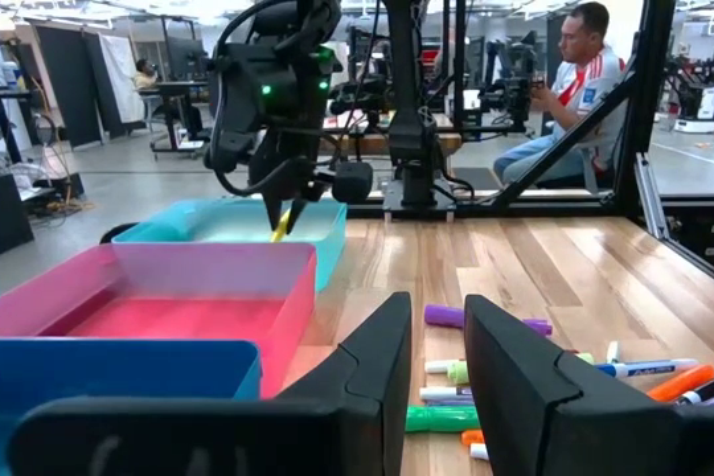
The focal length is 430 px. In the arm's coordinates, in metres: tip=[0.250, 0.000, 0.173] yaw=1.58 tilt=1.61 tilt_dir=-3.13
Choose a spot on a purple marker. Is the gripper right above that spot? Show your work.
Purple marker: at (443, 316)
Where the gripper would land: below the picture
Error right in the picture ≈ 0.021 m
Error up in the picture ≈ 0.267 m
Picture right, in the arm's axes = (cos(yaw), sin(yaw)) = (cos(1.58), sin(1.58)) = (-0.009, 1.000)
Picture up, in the arm's axes = (-sin(yaw), cos(yaw)) = (-1.000, -0.009)
Move = error right × picture right + error up × picture up = 0.021 × (-0.009, 1.000) + 0.267 × (-1.000, -0.009) = (-0.267, 0.019) m
New position = tip + move = (0.250, 0.000) + (-0.267, 0.019) = (-0.017, 0.019) m
Distance to move = √((-0.267)² + 0.019²) = 0.268 m
Lined up (within 0.02 m)? 0.268 ≥ 0.02, so no
